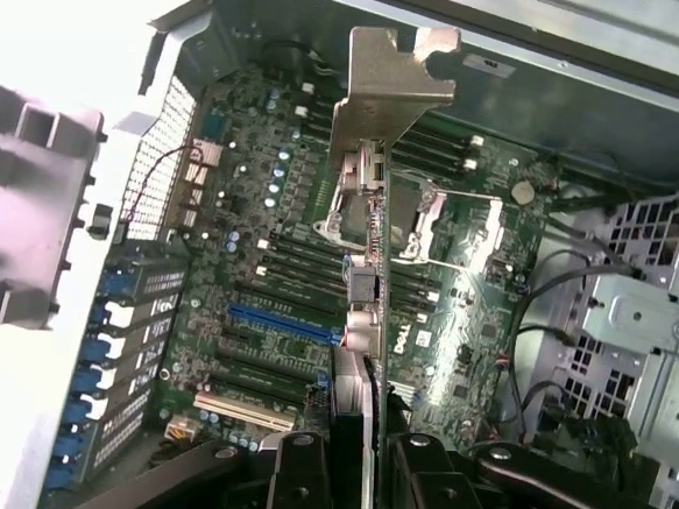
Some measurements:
Are the camera and point x=94, y=84 separated by more than 200 millimetres?

Yes.

Tell which is farther away: point x=563, y=507 or point x=435, y=276.

Point x=435, y=276.

Let me know the depth of point x=330, y=340.

Around 387 millimetres.

Which is the more faraway one, point x=169, y=25 or point x=324, y=104?

Point x=324, y=104.

How far apart, point to point, are point x=563, y=507 and point x=94, y=84?

Around 461 millimetres.

